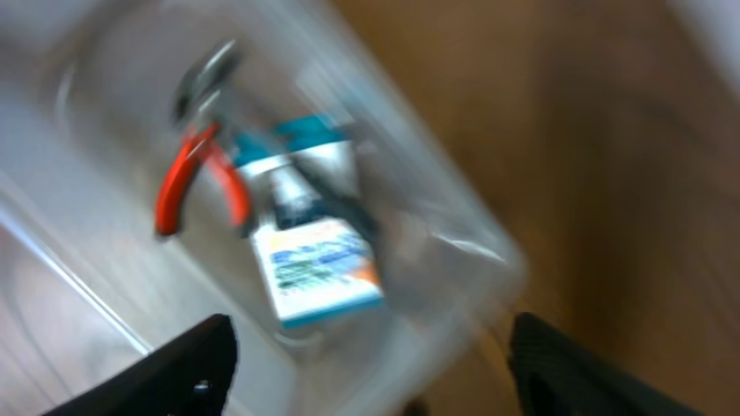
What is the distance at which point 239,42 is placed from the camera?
0.978 ft

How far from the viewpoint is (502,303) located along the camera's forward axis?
334 millimetres

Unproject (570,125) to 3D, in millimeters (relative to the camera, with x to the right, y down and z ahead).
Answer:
(185, -73, 338)

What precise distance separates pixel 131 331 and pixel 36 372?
7.3 centimetres

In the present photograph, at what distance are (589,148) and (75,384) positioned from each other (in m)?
0.47

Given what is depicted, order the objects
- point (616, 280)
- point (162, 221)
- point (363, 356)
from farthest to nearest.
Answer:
point (616, 280) > point (363, 356) > point (162, 221)

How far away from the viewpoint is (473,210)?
1.076ft

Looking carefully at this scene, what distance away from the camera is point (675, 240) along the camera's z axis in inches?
13.99

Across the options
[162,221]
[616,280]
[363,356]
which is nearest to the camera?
[162,221]

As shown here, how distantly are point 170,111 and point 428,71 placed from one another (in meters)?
0.21

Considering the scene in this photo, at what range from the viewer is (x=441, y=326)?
32.7 cm

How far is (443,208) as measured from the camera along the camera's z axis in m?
0.32

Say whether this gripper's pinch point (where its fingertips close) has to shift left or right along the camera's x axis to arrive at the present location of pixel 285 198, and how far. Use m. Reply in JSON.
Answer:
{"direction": "left", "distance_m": 0.060}

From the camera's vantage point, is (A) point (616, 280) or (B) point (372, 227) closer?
(B) point (372, 227)

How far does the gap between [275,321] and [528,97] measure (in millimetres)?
292

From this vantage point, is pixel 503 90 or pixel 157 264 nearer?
pixel 157 264

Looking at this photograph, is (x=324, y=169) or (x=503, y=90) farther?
(x=503, y=90)

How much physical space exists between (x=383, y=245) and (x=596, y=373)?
25.7 centimetres

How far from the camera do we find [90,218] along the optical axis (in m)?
0.29

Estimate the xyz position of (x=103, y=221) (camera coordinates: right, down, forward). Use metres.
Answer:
(-0.204, 0.012, 0.288)

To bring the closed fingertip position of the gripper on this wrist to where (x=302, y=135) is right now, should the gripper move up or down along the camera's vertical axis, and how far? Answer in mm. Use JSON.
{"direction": "up", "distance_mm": 90}

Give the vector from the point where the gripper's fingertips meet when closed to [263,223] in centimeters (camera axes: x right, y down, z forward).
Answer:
(-7.6, -2.2, 18.3)

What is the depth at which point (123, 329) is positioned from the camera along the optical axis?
0.29 metres

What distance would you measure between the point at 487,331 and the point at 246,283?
0.21 m

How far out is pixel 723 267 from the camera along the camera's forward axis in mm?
363

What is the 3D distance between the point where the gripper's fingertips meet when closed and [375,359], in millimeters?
245

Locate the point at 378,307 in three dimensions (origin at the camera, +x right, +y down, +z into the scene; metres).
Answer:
(0.010, 0.086, 0.318)
